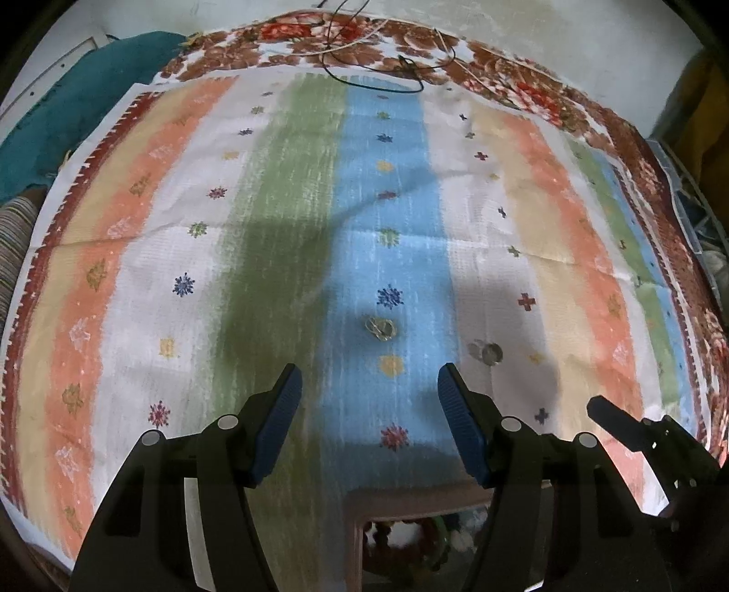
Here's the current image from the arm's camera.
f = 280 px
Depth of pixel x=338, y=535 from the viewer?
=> Looks like 14.9 cm.
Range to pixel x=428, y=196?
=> I'd estimate 28.5 cm.
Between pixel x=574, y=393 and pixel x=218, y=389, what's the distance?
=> Approximately 32.8 cm.
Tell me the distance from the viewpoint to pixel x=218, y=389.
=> That's 18.0 cm.
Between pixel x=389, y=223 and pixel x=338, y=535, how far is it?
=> 27.3 cm or so.
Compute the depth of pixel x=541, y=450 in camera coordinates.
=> It's 6.1 cm away.
